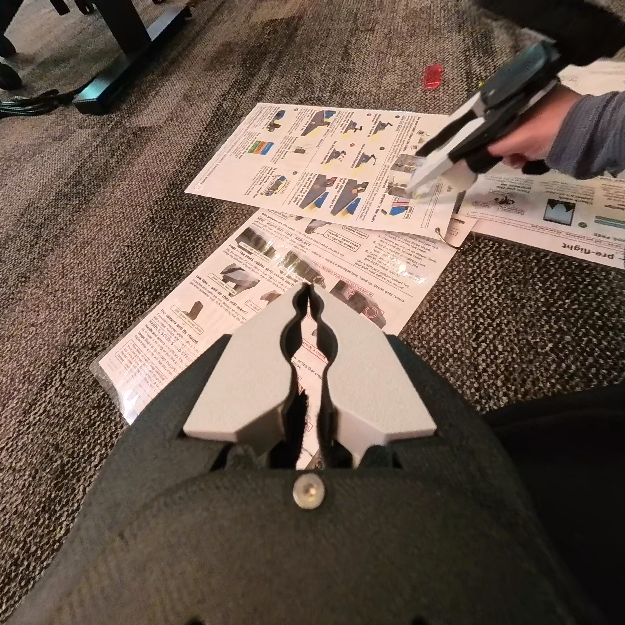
How far is it from the surface at (71, 507) over to the surface at (303, 373), in m?

Looks like 0.268 m.

Who is nearer to the camera, the surface at (71, 507) or the surface at (89, 540)?

The surface at (89, 540) is closer.

Can you tell if the surface at (303, 373) is more than 0.5 m away from the camera? Answer yes or no.

No.

what is distance of the surface at (412, 441) to the camera
I need it in m.

It's roughly 0.063 m from the lens.

What's the length of the vector from the surface at (216, 125) to the surface at (43, 292), in m?

They're about 0.445 m apart.

